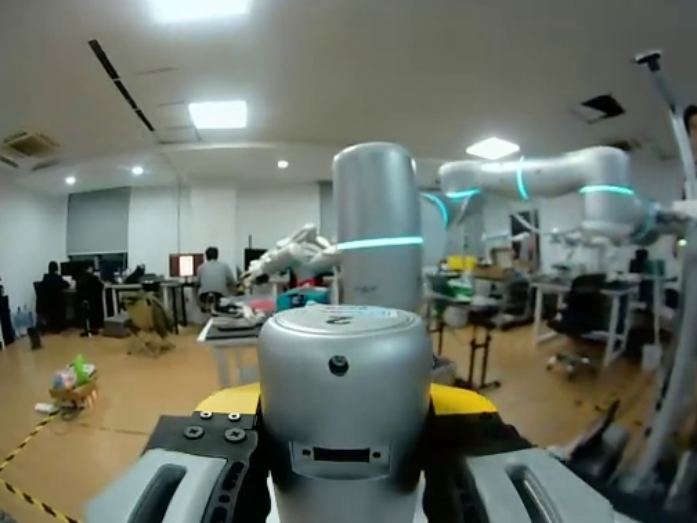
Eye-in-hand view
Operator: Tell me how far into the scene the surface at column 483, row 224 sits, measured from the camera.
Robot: 4.88 metres
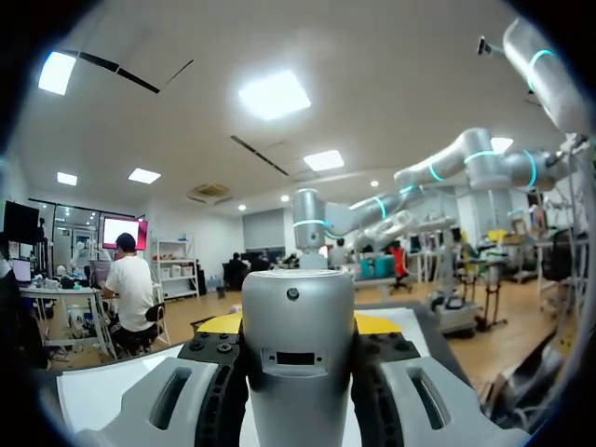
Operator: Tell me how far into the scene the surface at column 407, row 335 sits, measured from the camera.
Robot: 0.41 metres
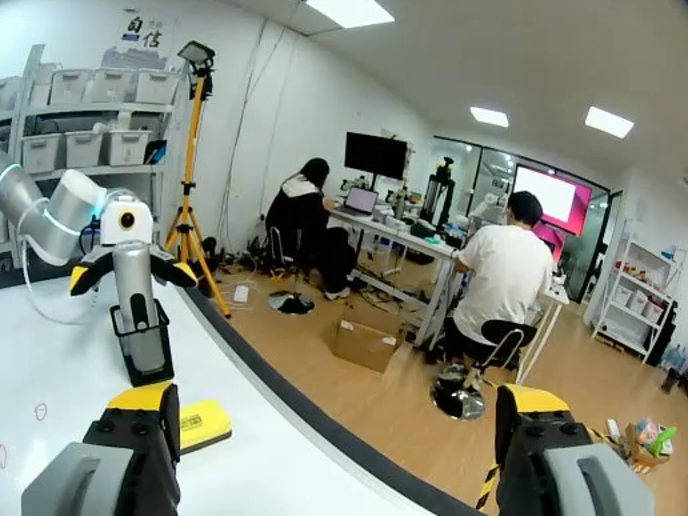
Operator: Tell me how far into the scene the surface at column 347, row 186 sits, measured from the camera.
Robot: 3.18 metres
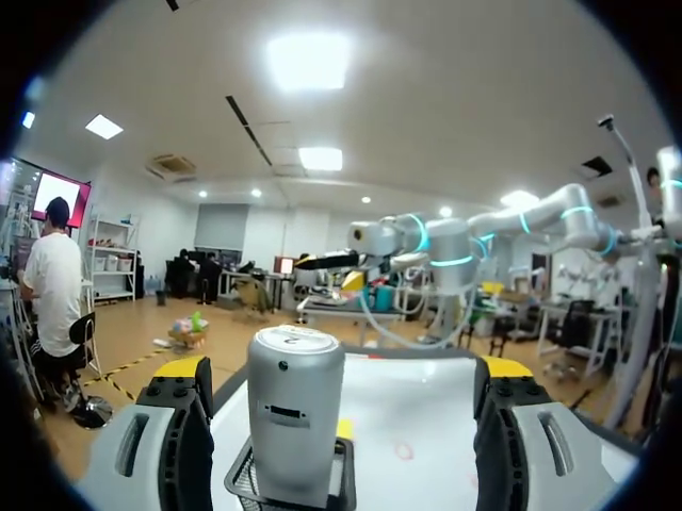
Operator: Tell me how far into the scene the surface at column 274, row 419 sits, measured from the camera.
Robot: 0.08 metres
